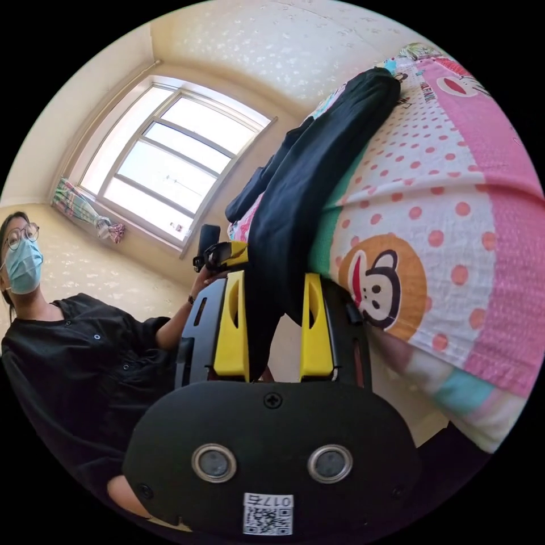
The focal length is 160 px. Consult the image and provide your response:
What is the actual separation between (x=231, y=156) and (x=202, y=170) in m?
0.371

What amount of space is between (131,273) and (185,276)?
1.852ft

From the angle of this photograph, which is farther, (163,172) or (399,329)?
(163,172)

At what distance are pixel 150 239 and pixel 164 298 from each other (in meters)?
0.690

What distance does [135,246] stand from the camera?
1.279m

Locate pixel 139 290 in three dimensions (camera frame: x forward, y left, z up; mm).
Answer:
(1012, 1075, -95)

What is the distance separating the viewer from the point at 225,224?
1.510 meters

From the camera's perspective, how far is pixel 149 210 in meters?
1.362

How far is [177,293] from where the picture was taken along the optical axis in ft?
4.413

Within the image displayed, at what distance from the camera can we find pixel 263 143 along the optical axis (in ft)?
4.357

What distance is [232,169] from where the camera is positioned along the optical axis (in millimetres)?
1356

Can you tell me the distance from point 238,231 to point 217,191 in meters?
1.146

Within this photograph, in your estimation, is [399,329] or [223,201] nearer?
[399,329]

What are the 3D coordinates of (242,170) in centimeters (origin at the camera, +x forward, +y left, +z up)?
(138.3, 31.6, 109.8)

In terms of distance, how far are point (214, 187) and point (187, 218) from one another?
0.447 metres

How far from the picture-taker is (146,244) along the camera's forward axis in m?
1.320

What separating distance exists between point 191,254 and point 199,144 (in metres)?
1.294

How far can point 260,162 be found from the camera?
1.386 m

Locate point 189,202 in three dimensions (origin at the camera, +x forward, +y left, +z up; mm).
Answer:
(1498, 924, 843)

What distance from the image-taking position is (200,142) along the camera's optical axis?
1.317 metres

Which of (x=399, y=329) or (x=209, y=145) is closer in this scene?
(x=399, y=329)
